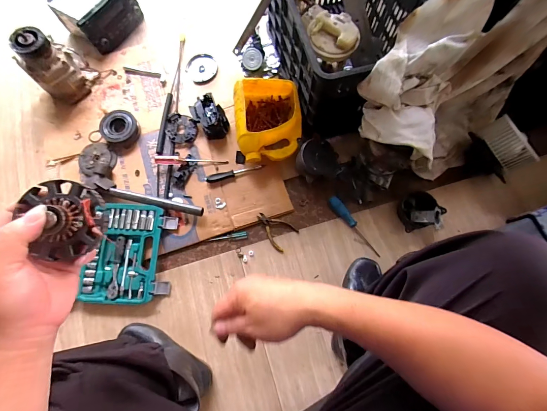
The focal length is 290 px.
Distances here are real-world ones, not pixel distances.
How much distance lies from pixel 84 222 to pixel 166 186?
55.7 cm

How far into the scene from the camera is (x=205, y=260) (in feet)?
2.552

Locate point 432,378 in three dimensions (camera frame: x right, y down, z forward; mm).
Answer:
(146, 159, 266)

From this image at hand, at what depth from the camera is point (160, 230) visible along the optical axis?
0.760 metres

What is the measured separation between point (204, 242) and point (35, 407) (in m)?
0.537

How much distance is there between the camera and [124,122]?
0.850 metres

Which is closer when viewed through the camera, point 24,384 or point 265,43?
point 24,384

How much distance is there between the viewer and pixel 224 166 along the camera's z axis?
0.832 m

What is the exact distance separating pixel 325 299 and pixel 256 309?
7.1 centimetres

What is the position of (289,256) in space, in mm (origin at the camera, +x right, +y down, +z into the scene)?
(42, 138, 781)

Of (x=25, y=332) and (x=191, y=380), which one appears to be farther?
(x=191, y=380)

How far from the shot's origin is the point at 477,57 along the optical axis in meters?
0.661

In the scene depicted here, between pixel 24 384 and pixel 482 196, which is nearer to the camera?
pixel 24 384

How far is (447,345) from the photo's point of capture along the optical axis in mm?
264

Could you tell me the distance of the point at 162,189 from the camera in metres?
0.821

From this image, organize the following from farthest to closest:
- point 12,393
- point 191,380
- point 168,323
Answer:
point 168,323 → point 191,380 → point 12,393

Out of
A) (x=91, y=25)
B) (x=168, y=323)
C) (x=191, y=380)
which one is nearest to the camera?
(x=191, y=380)

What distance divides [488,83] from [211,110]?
71.6 cm

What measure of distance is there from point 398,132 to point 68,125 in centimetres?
94.0

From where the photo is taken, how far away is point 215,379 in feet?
2.304

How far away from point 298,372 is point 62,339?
1.940 ft

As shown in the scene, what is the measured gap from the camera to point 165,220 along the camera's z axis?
30.50 inches

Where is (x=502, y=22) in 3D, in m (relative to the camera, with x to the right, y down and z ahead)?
(0.486, -0.388, 0.615)
